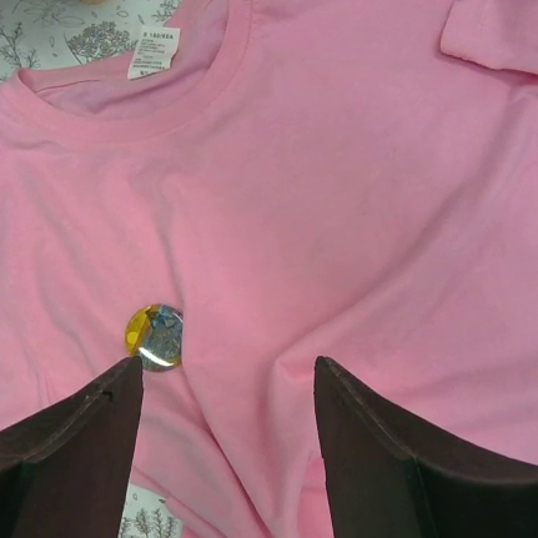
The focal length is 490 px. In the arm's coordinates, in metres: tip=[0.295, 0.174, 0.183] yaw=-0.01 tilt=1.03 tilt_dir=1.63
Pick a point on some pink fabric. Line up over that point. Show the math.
Pink fabric: at (365, 184)
Going straight down, the gripper lands at: (260, 374)
Offset right in the image ≈ 0.069 m
Offset up in the image ≈ 0.122 m
Image right, in the arm's axes = (cos(yaw), sin(yaw)) = (cos(-0.01), sin(-0.01)) = (1.000, -0.010)
Image up, in the arm's axes = (-sin(yaw), cos(yaw)) = (0.010, 1.000)
Move = offset right · image right + offset up · image up = 0.069 · (1.000, -0.010) + 0.122 · (0.010, 1.000) = (0.070, 0.121) m
Target = tip + move = (0.295, 0.174) + (0.070, 0.121) = (0.365, 0.295) m
Length of the move = √(0.070² + 0.121²) = 0.140 m
Lined up before the move (within 0.02 m)? 0.140 ≥ 0.02, so no
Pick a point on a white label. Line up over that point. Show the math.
White label: at (157, 44)
Going straight down, the gripper lands at: (260, 374)
Offset right in the image ≈ -0.070 m
Offset up in the image ≈ 0.231 m
Image right, in the arm's axes = (cos(yaw), sin(yaw)) = (cos(-0.01), sin(-0.01)) = (1.000, -0.010)
Image up, in the arm's axes = (-sin(yaw), cos(yaw)) = (0.010, 1.000)
Move = offset right · image right + offset up · image up = -0.070 · (1.000, -0.010) + 0.231 · (0.010, 1.000) = (-0.068, 0.232) m
Target = tip + move = (0.295, 0.174) + (-0.068, 0.232) = (0.227, 0.406) m
Length of the move = √((-0.068)² + 0.232²) = 0.242 m
Lined up before the move (within 0.02 m)? 0.242 ≥ 0.02, so no
